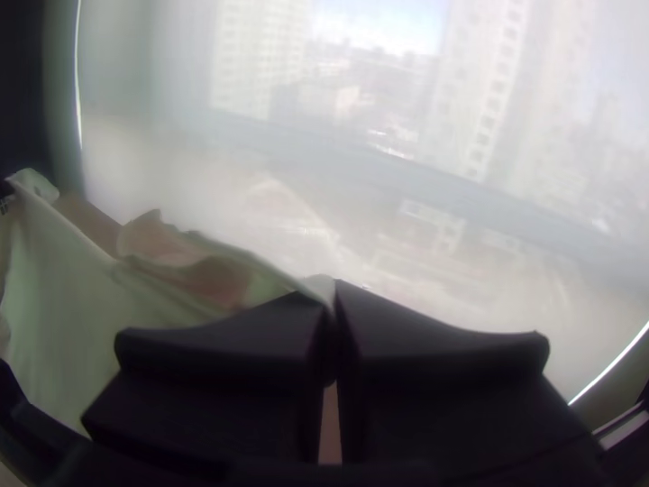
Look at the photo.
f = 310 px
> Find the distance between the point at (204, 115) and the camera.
59.4cm
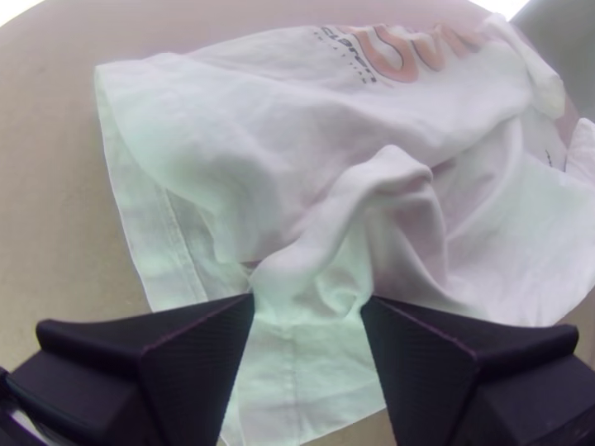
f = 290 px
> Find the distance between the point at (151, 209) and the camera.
13.6cm
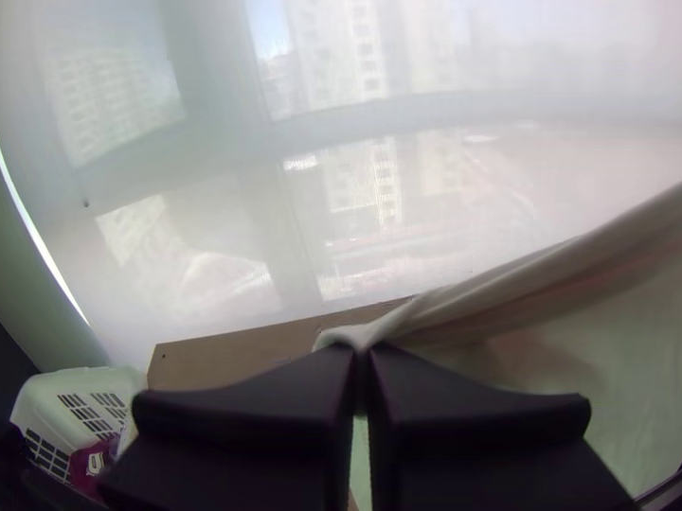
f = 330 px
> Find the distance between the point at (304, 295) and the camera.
66.1cm
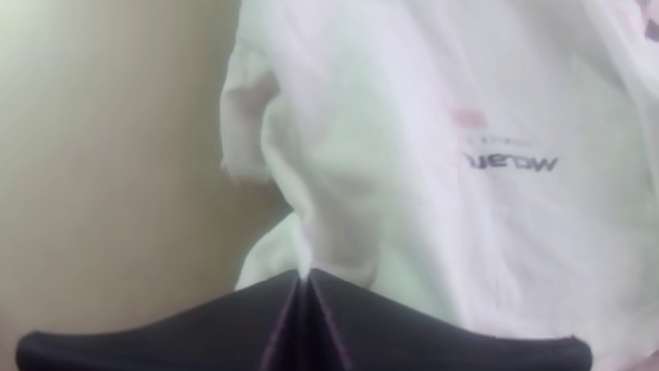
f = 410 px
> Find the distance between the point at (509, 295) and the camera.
15.0cm
